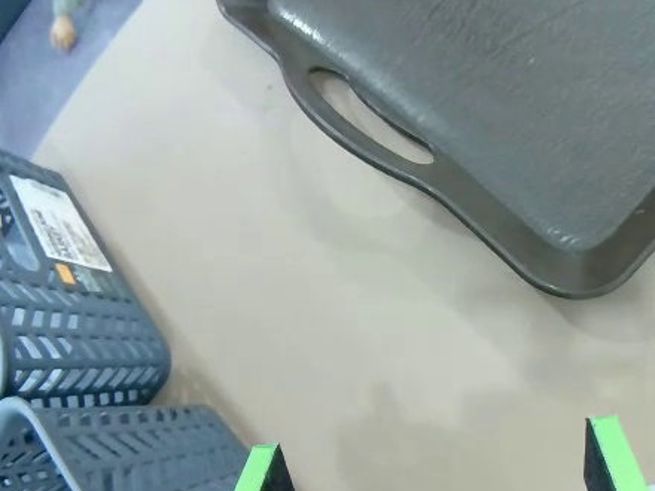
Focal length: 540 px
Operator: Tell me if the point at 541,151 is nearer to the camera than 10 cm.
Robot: No
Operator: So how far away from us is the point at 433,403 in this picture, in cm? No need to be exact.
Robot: 25 cm
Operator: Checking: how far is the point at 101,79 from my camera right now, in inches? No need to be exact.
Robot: 15 in
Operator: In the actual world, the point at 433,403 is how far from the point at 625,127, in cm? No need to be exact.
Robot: 16 cm
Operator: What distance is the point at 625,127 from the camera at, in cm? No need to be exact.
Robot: 22 cm
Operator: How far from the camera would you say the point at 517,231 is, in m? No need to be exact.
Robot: 0.23 m
